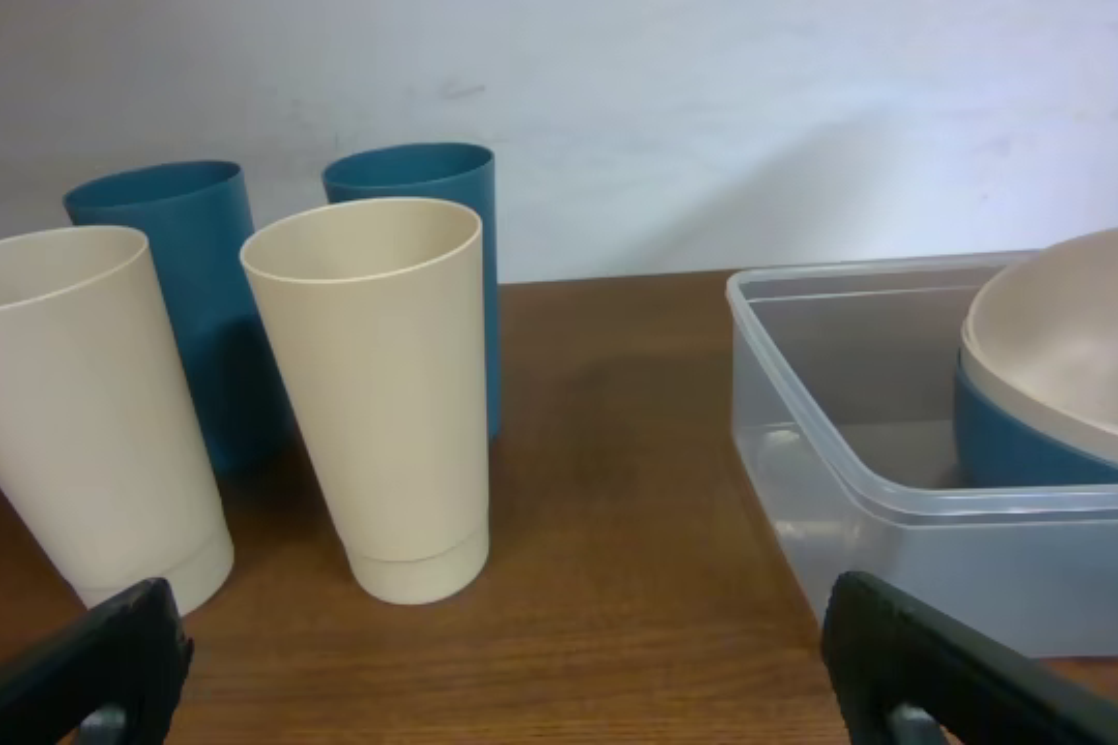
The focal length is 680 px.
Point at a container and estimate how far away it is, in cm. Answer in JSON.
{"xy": [1040, 561], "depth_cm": 22.5}
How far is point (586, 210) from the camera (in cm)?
59.4
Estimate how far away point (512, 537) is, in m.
0.344
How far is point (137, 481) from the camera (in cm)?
27.0
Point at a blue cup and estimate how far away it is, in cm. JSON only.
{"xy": [181, 199], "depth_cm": 32.5}
